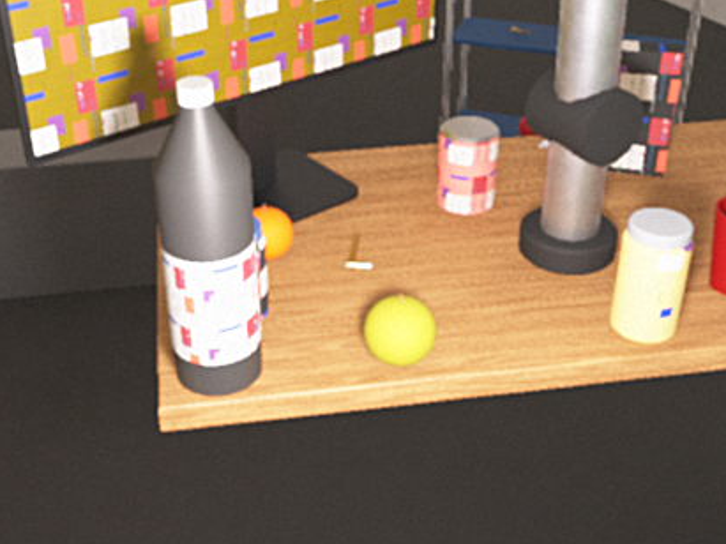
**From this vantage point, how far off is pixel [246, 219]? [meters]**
The camera is 0.884 meters from pixel [246, 219].

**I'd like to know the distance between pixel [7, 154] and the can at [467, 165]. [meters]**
1.702 meters

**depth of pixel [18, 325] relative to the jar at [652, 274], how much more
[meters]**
by 1.592 meters

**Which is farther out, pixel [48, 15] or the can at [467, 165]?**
Looks like the can at [467, 165].

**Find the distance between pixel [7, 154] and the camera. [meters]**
Looks like 2.535 meters.

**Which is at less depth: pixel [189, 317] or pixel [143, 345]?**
Going with pixel [189, 317].

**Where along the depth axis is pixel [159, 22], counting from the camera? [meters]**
Close to 1.085 meters.

